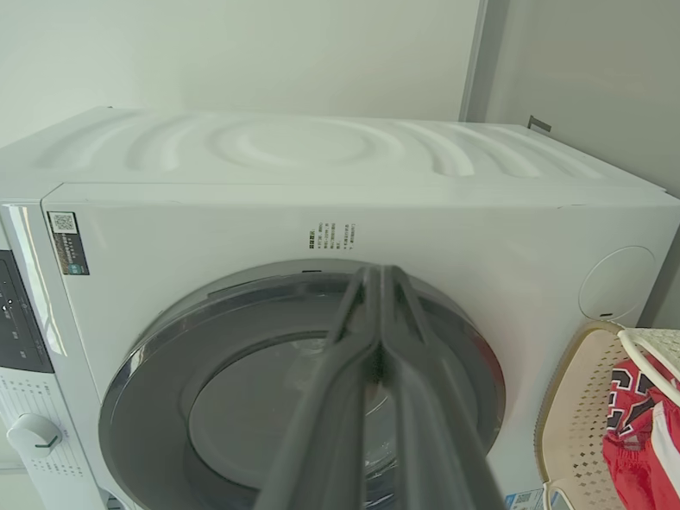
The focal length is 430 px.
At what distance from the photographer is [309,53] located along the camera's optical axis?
0.948 meters

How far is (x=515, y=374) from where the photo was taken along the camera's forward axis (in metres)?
0.527

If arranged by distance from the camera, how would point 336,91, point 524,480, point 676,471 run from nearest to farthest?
point 676,471 → point 524,480 → point 336,91

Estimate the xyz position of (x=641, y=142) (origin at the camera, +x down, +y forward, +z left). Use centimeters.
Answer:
(-16.4, 58.8, -43.7)

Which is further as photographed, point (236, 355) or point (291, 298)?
point (236, 355)

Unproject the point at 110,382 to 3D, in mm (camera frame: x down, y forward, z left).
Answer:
(131, 438, 237)

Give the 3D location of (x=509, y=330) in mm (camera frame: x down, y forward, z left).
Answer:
(92, 498, -205)

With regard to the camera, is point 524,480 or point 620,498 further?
point 524,480

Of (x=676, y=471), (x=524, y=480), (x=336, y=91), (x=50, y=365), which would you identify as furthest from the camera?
(x=336, y=91)

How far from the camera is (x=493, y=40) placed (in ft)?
3.143

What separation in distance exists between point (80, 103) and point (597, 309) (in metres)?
1.085

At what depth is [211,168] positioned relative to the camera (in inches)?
19.24

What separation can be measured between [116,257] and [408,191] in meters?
0.301

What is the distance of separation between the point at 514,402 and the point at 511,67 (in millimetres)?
820

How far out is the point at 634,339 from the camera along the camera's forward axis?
1.390 ft

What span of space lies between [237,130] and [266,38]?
389 millimetres

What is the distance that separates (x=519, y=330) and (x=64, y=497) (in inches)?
25.06

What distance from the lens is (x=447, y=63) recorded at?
967 mm

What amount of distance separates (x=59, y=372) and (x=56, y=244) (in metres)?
0.156

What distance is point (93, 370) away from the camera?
46.4 centimetres

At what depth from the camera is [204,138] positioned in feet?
2.019

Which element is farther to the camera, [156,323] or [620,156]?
[620,156]

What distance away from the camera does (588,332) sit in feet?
1.618
